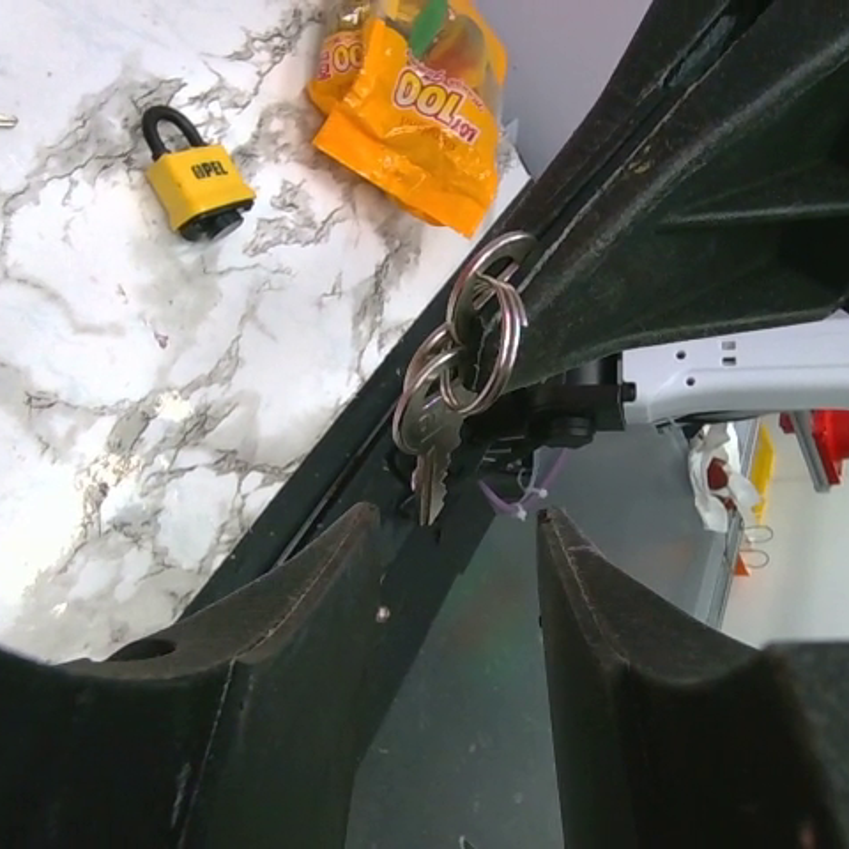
Operator: how wide would u say the small yellow padlock is
A) 180 millimeters
B) 43 millimeters
C) 88 millimeters
Robot: B
Operator: Distance of the marble from the lens?
A) 1218 millimeters
B) 351 millimeters
C) 804 millimeters
D) 531 millimeters
Robot: B
Operator: Depth estimate for the orange snack packet at (414, 124), please.
A) 956 millimeters
B) 461 millimeters
C) 107 millimeters
D) 222 millimeters
Robot: B
